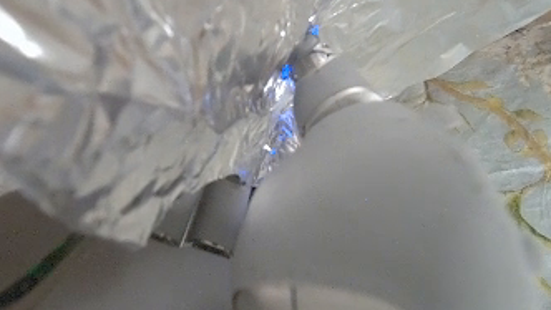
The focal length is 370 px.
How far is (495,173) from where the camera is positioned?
0.43 metres

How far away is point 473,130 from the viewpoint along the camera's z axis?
459mm

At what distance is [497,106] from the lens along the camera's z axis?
1.510ft

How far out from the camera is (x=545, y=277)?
38.7 cm

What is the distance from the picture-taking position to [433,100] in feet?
1.61

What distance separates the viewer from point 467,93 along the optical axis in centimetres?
47.9

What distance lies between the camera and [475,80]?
482mm

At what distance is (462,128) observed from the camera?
1.526ft

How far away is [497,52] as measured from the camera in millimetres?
488
